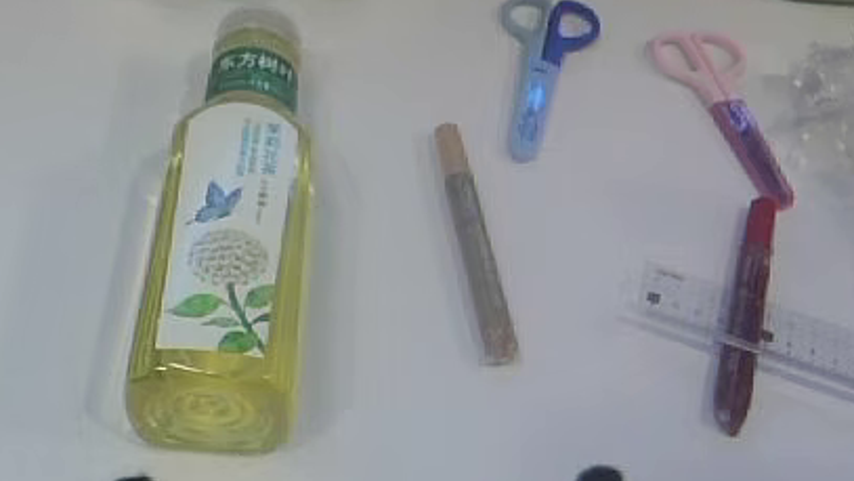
Operator: the bottle located at (210, 383) how wide
No need to be exact. Reply in plain English.
Robot: Roughly 2 in.
